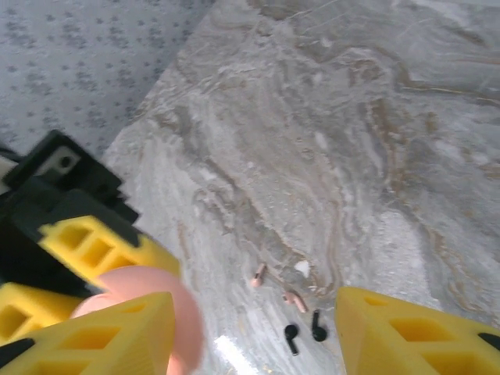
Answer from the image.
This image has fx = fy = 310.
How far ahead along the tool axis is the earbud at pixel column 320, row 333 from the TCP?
16.9 cm
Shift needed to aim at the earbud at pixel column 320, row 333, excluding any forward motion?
right by 7.8 cm, then down by 22.3 cm
